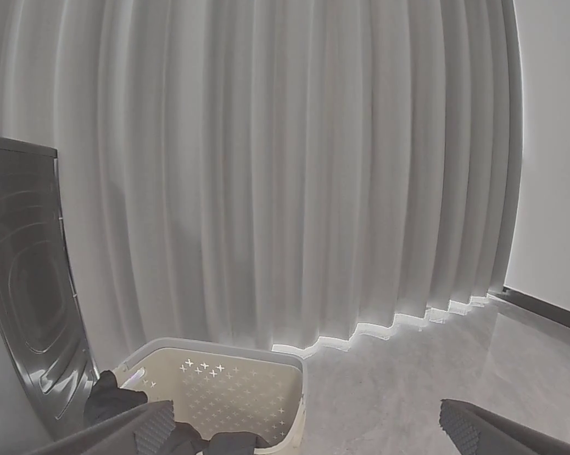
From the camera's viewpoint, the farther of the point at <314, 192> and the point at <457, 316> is the point at <457, 316>.
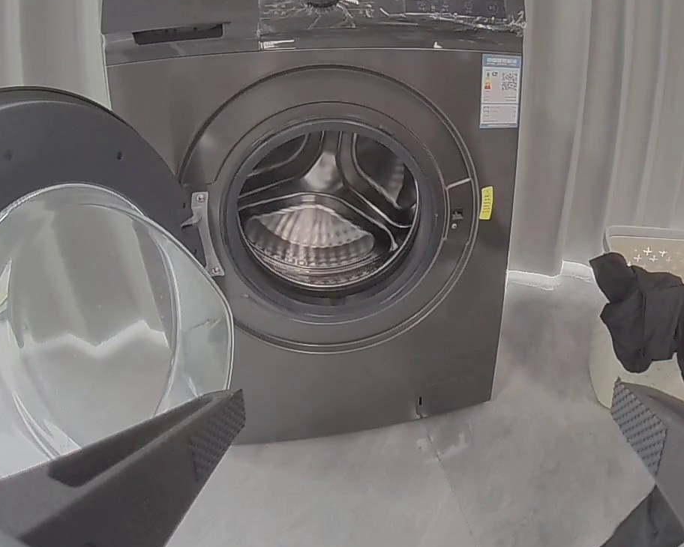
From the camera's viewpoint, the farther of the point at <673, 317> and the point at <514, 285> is the point at <514, 285>.
